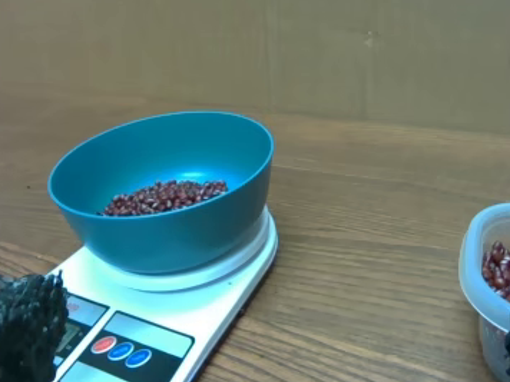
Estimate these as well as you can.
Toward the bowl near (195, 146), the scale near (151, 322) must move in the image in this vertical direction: up.
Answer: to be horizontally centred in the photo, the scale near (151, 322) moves right.
